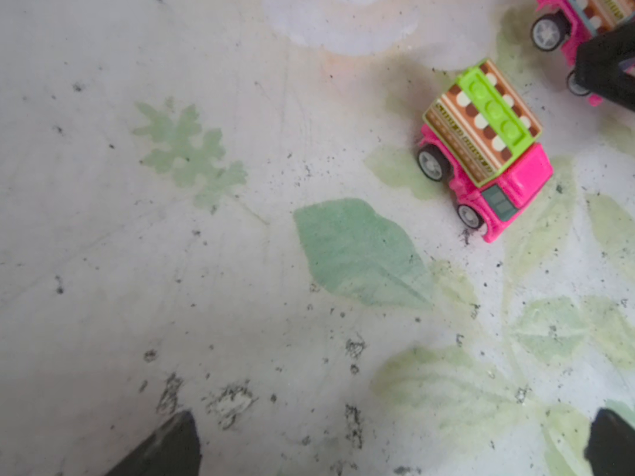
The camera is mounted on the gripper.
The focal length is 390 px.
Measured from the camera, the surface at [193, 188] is 12.6 cm away.
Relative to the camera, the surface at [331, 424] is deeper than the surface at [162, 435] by 3.1 cm.
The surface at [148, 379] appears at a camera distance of 11.8 cm.
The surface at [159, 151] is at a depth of 12.5 cm.
